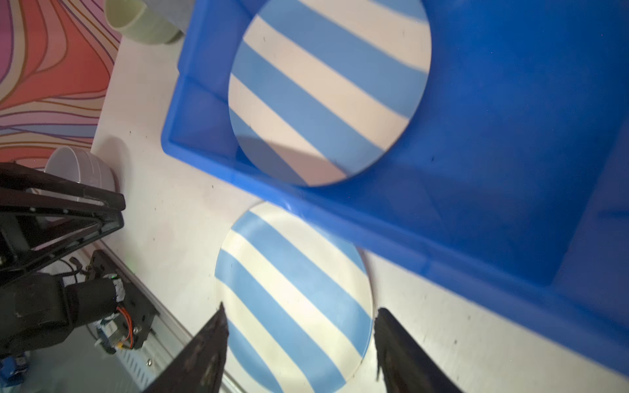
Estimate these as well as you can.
remaining gripper advance to the blue-and-white striped plate at column 293, row 290	12.1 cm
lateral move to align with the blue-and-white striped plate at column 293, row 290	Left by 0.7 cm
